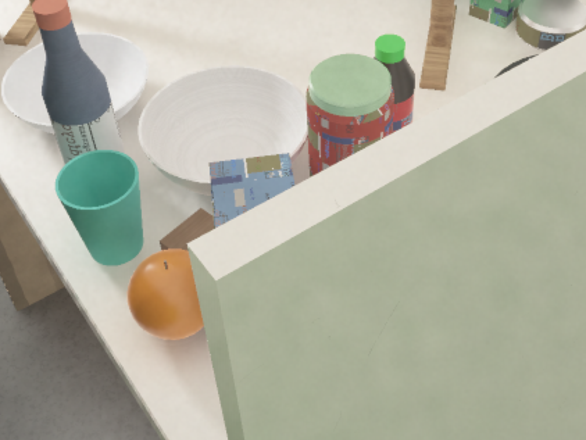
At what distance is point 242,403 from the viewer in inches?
14.27

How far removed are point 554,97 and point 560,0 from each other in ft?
2.442

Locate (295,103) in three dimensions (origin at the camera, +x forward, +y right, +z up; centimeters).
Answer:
(91.6, 0.2, 12.5)

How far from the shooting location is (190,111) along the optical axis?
0.946 meters

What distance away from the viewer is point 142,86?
944 millimetres

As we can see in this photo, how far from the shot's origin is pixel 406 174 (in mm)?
327

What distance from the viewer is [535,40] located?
1020 millimetres

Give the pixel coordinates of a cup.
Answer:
[97,186]

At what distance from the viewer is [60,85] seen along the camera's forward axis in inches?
30.74

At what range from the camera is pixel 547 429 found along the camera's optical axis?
67.9cm

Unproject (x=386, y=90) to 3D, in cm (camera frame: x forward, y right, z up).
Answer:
(77.5, 8.5, 11.7)

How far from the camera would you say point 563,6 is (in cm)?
102.8
